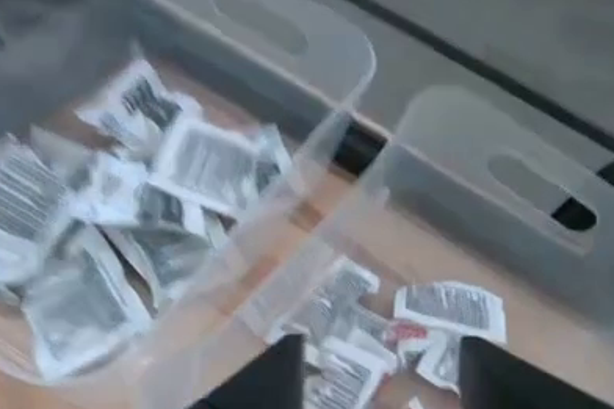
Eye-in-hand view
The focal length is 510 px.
- How far in front of the tool tip does the white printed packet at (x=453, y=306) sit along the gripper's axis, ignoring sideways offset (cm)?
- 14cm
- pointing line of jaws within 5cm of the white printed packet at (x=453, y=306)
(Y/N)
- N
